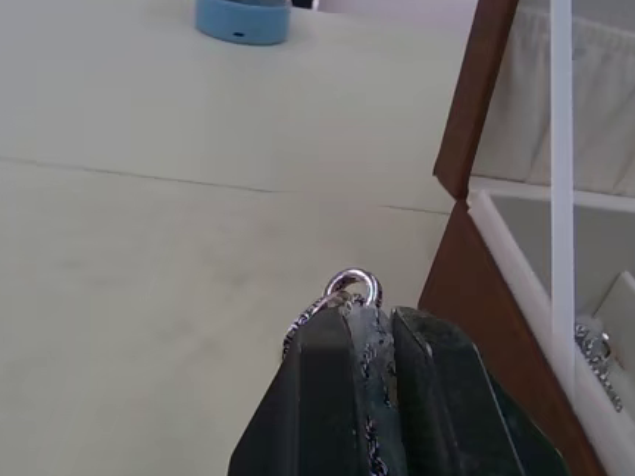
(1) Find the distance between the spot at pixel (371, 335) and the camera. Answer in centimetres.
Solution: 9.0
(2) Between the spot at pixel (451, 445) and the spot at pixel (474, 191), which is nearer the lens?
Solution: spot at pixel (451, 445)
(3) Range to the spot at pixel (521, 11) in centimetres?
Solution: 20.1
